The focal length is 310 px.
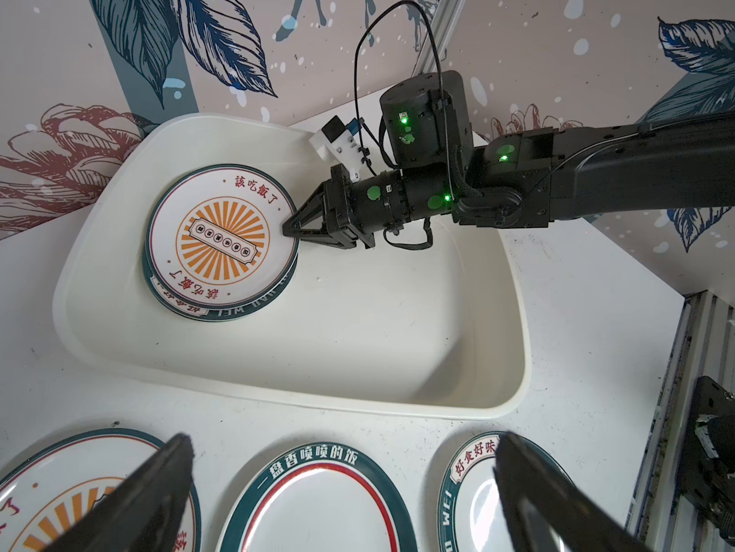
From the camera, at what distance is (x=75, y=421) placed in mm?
275

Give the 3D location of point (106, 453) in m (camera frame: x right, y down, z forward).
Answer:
(-0.235, 0.149, 0.264)

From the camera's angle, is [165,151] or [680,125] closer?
[680,125]

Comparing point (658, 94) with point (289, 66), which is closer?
point (289, 66)

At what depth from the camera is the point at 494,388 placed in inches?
13.93

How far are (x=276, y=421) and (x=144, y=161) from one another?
0.314 meters

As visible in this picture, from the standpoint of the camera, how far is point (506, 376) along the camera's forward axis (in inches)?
13.85

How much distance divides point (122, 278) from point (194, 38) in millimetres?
293

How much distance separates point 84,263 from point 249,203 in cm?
19.5

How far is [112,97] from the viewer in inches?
13.51

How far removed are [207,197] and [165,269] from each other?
0.361 feet

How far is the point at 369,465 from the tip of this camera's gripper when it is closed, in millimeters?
259

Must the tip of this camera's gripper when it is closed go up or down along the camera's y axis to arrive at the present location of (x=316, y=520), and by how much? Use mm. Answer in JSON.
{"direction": "down", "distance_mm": 165}

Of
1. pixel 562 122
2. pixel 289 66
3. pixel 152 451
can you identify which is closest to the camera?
pixel 152 451

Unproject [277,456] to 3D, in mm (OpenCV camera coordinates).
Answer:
(-92, 170, 312)

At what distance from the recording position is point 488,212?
283 mm

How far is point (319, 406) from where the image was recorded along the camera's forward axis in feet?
0.850

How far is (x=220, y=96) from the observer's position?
0.444 meters

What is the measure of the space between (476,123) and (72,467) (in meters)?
0.890

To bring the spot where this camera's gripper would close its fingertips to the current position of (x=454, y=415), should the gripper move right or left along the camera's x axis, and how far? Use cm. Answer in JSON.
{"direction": "right", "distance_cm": 8.5}

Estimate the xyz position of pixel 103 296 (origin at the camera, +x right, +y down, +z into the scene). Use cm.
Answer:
(-26.5, 2.0, 29.1)

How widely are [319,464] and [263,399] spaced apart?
0.343ft

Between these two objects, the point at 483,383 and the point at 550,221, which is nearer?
the point at 550,221

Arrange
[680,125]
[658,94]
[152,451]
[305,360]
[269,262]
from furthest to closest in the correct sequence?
[658,94] > [269,262] > [305,360] > [152,451] > [680,125]

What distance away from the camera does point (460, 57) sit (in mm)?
720

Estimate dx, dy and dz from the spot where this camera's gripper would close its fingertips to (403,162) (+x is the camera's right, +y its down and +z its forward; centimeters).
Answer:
(4.1, -14.9, 20.0)

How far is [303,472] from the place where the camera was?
0.987 feet
